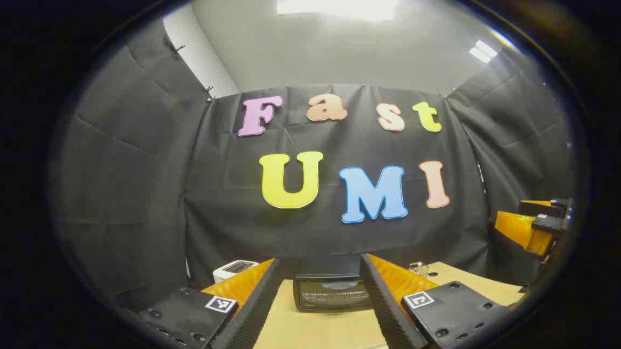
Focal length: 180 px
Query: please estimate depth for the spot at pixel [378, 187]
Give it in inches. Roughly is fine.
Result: Depth: 34 inches.
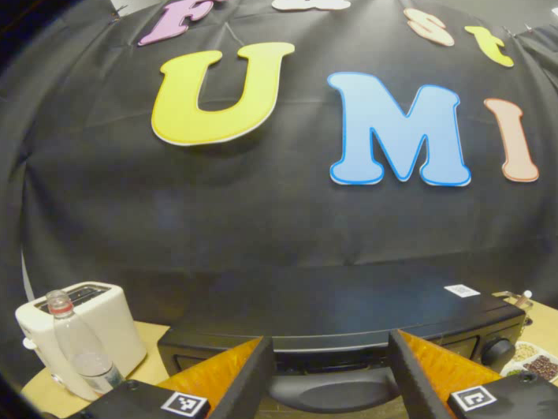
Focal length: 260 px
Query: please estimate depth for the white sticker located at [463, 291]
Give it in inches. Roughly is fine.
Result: Depth: 9 inches.
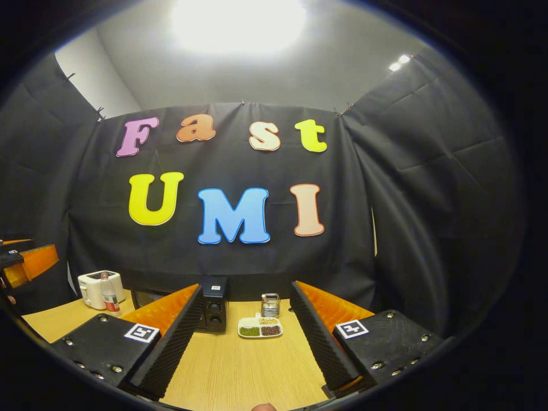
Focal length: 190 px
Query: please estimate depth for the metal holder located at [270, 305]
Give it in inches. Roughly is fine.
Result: Depth: 25 inches.
